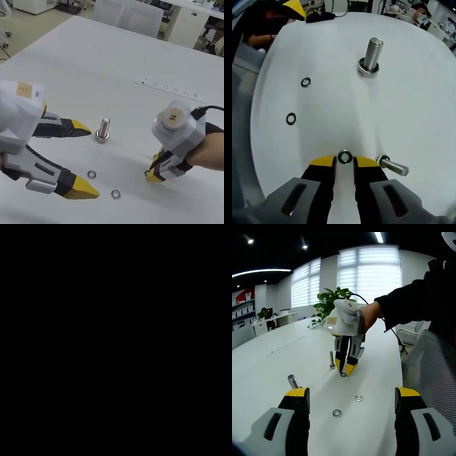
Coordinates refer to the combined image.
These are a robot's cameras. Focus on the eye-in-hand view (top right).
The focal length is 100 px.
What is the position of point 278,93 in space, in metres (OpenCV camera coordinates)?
(-0.118, -0.034, 0.148)

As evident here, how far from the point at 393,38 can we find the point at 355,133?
28.6cm

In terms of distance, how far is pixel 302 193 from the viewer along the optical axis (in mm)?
40

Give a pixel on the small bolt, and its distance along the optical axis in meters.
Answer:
(392, 166), 0.084 meters

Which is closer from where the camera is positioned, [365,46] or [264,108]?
[264,108]

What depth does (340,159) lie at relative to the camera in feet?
0.39

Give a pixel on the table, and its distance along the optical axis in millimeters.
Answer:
(411,107), 141 millimeters

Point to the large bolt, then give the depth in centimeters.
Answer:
[371,55], 11.6 centimeters

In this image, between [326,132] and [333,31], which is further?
[333,31]

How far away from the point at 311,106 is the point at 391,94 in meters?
0.13

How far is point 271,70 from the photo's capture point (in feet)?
0.55

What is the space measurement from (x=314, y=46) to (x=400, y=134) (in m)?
0.24

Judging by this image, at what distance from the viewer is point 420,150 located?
0.12 metres

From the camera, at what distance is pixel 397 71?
0.16 meters

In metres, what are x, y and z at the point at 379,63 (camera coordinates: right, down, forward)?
(0.069, -0.094, 0.167)

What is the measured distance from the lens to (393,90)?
14.9 cm

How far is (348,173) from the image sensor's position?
114 mm

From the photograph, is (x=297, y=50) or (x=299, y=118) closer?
(x=299, y=118)

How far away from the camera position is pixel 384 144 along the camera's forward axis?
0.12 metres

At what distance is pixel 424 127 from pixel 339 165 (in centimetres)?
15.7
